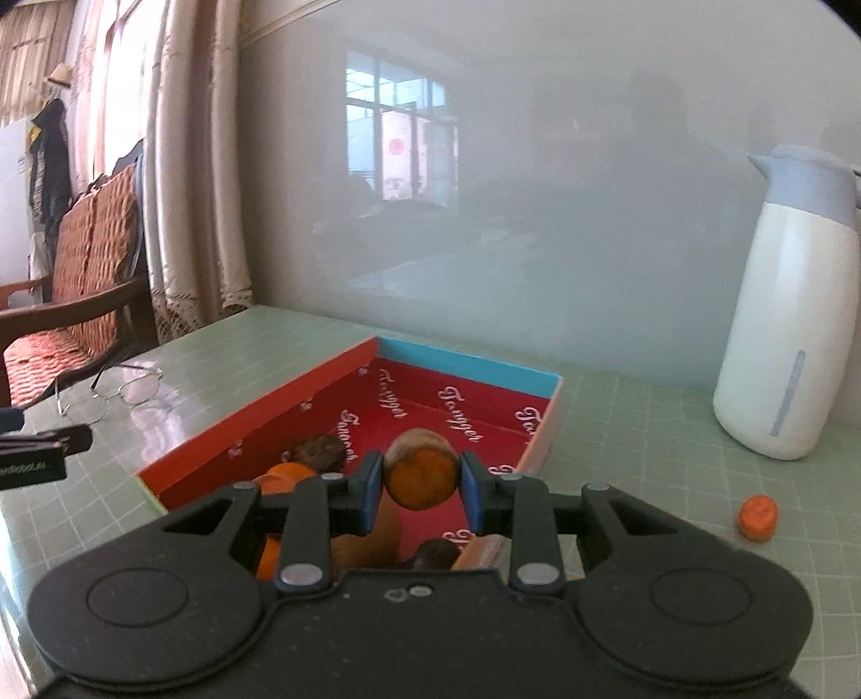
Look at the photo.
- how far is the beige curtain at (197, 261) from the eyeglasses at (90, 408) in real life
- about 384 mm
